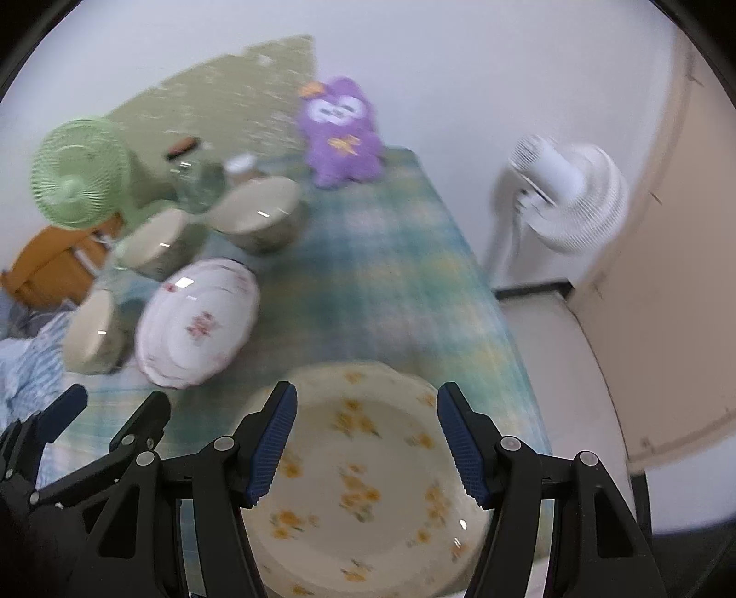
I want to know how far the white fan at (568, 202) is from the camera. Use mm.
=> I'd say 454 mm.
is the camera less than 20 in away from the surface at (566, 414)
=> no
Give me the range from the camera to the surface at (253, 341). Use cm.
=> Estimated at 29.4 cm.
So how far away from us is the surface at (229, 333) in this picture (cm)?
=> The camera is 29.7 cm from the surface at (229, 333).
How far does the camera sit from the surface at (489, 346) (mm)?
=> It's roughly 273 mm from the lens.
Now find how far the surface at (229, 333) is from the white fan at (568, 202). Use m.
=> It's about 0.659 m.
